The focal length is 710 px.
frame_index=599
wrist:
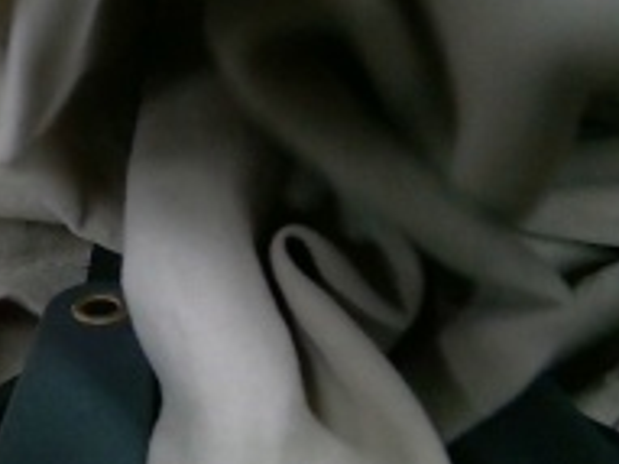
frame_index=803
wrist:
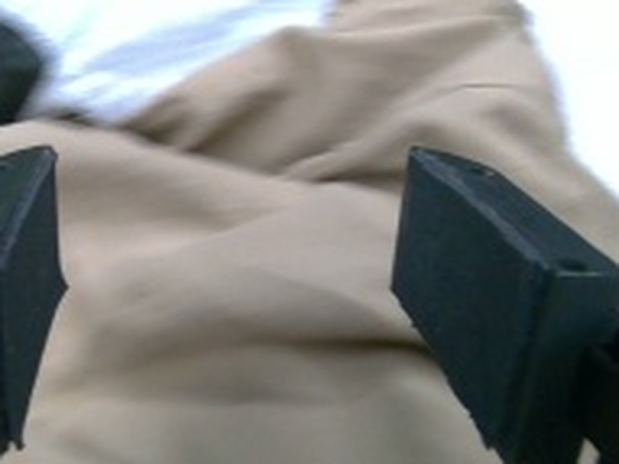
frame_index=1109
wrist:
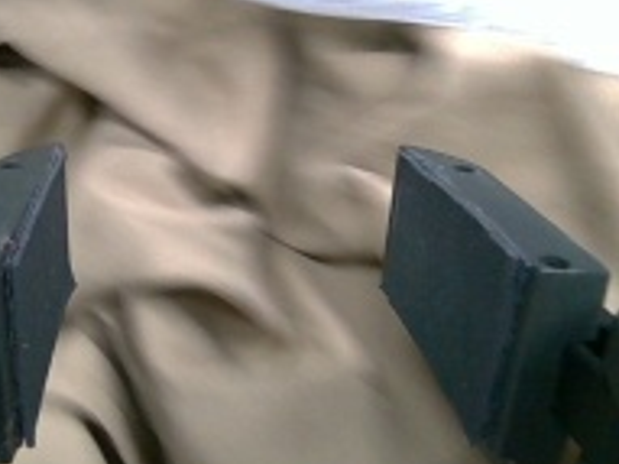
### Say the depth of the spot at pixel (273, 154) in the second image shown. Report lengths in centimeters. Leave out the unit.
25

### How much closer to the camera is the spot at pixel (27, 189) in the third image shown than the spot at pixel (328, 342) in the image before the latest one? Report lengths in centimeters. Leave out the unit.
12

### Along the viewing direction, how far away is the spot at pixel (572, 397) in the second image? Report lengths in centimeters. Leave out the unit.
8

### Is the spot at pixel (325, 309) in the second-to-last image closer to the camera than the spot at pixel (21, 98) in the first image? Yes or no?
No.

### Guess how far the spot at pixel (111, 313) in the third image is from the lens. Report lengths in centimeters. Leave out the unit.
15

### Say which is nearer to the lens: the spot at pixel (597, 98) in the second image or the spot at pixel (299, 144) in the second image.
spot at pixel (299, 144) in the second image

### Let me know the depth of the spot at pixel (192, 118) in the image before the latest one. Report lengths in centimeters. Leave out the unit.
25

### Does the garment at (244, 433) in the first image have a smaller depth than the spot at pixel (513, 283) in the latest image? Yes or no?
Yes.

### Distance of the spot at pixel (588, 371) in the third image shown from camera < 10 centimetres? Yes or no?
Yes.

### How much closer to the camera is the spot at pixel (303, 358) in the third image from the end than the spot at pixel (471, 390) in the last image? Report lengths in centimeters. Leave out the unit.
2

